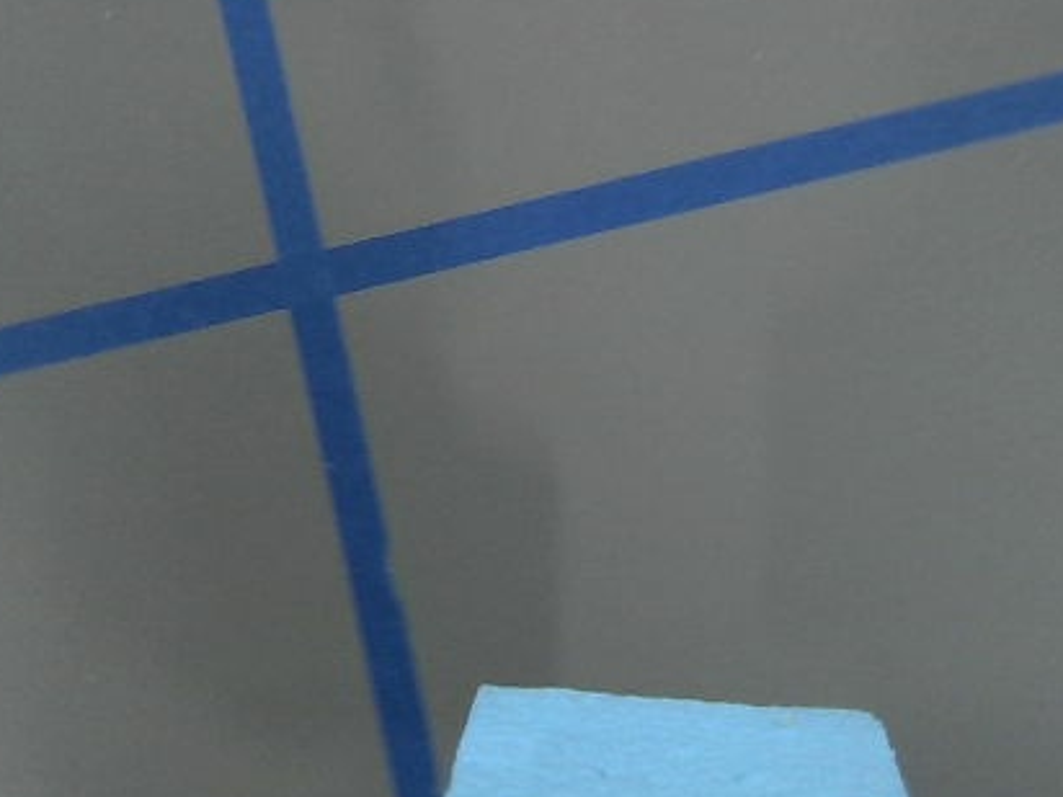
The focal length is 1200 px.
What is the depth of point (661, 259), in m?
0.249
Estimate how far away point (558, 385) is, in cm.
25.0
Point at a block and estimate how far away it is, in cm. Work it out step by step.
Location: (571, 780)
Opposite edges: (452, 777), (899, 777)
Span in pixels = 899 - 452 = 447 px
Real span ~ 5.6 cm
Distance from the camera = focal length * real span / span in pixels = 1200 * 5.6 / 447 = 15.0 cm
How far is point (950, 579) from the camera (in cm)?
24.8
